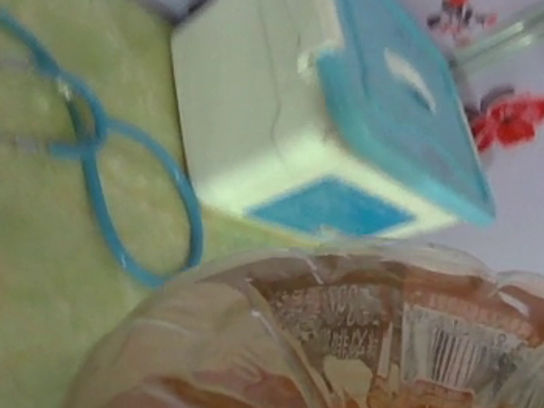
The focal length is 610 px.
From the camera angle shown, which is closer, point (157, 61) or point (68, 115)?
point (68, 115)

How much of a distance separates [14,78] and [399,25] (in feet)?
1.199

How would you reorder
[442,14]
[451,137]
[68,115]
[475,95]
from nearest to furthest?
[68,115] < [451,137] < [442,14] < [475,95]

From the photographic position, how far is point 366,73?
0.480 metres

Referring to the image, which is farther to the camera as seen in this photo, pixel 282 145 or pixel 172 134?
pixel 172 134

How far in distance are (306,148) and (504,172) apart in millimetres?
403

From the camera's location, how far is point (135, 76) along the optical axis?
0.547 metres

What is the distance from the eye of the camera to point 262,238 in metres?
0.605

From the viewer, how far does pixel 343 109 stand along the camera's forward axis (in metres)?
0.425

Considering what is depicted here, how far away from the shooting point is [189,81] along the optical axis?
0.567 metres

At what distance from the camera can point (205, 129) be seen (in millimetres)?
538

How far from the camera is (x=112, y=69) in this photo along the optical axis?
0.527m

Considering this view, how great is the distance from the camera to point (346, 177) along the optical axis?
19.72 inches

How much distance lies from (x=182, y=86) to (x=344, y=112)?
0.204 metres

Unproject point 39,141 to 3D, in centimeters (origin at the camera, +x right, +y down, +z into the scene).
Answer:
(-15.6, -4.2, 43.6)

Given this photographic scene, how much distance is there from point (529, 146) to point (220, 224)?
424mm

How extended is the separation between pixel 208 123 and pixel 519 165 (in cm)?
42.5

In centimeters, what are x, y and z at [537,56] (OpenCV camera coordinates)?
(34.3, -19.2, 75.7)

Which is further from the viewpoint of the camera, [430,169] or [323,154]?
[430,169]

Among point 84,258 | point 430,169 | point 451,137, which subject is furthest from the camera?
point 451,137

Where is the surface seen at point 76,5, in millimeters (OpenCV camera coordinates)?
(-157, -161, 522)

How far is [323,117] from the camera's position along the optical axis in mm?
439

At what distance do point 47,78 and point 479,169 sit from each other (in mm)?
451
